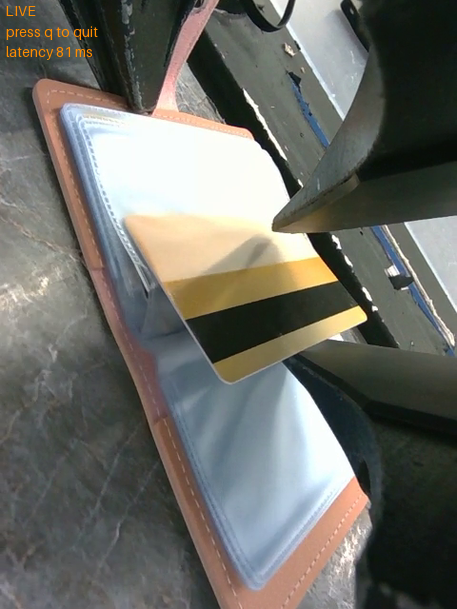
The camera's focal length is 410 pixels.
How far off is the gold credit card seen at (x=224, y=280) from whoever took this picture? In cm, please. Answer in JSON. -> {"result_cm": 12.1}
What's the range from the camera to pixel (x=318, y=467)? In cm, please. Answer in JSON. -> {"result_cm": 13.4}
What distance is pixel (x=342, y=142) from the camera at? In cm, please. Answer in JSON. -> {"result_cm": 8.3}
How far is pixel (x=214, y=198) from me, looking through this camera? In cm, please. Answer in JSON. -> {"result_cm": 14.7}
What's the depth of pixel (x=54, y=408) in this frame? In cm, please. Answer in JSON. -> {"result_cm": 9.3}
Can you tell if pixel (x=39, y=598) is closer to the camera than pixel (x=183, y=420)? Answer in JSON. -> {"result": true}
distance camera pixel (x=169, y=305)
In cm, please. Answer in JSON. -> {"result_cm": 11.2}
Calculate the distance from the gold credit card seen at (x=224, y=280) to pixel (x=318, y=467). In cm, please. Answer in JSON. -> {"result_cm": 6.7}
